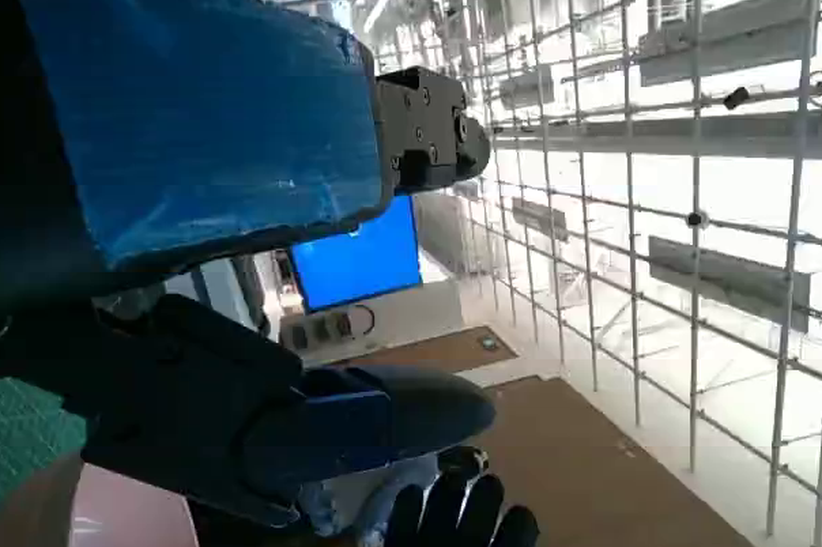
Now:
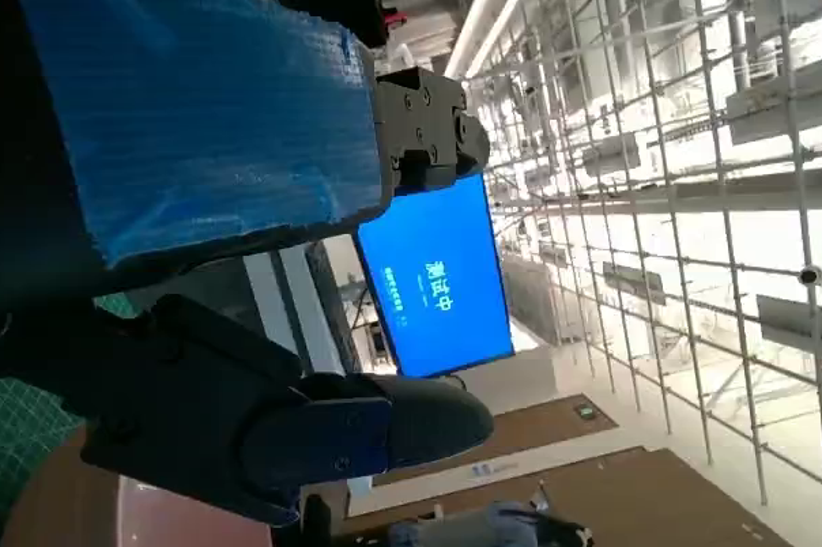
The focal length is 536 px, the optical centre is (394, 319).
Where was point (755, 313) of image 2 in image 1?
[646, 253]
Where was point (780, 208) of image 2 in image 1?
[677, 153]
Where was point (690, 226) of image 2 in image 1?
[596, 166]
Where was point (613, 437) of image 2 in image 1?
[512, 367]
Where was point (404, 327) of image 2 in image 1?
[311, 254]
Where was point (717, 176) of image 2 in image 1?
[625, 117]
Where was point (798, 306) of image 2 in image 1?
[683, 248]
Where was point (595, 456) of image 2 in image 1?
[495, 384]
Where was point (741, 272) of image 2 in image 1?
[637, 213]
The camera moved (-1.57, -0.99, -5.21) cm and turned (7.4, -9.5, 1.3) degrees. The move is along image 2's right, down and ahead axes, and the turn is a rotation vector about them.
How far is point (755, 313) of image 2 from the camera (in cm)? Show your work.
Match in image 1: (646, 253)
Lens distortion: small
Corrected for the turn = (646, 253) rotated by (-7.4, 9.5, -1.3) degrees = (761, 312)
Parallax in x = 761 - 755 = 6 px, too small to triangulate
Depth ≈ 311.2 cm
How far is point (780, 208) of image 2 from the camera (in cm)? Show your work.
Match in image 1: (677, 153)
Lens distortion: small
Corrected for the turn = (677, 153) rotated by (-7.4, 9.5, -1.3) degrees = (787, 205)
Parallax in x = 787 - 780 = 7 px, too small to triangulate
Depth ≈ 266.5 cm
